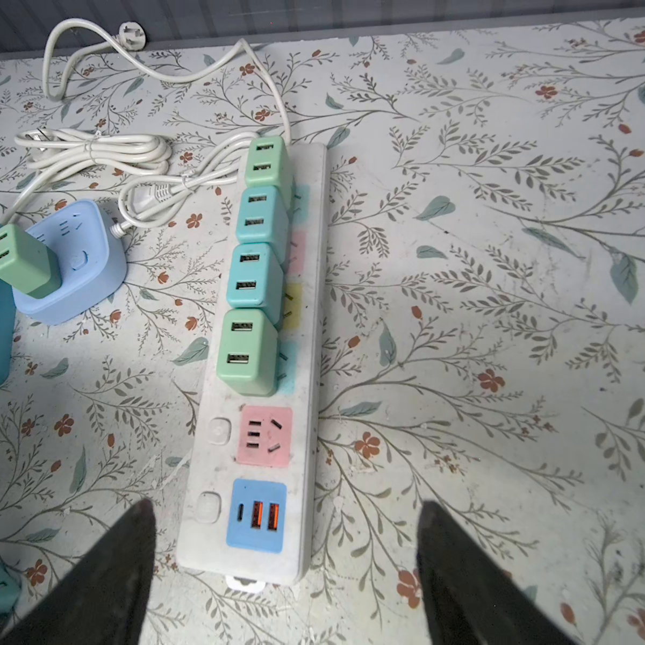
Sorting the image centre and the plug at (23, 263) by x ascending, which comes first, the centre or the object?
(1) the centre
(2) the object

2

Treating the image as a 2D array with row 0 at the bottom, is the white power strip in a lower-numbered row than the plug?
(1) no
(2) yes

2

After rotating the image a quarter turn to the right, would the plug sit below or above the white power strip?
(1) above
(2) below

1

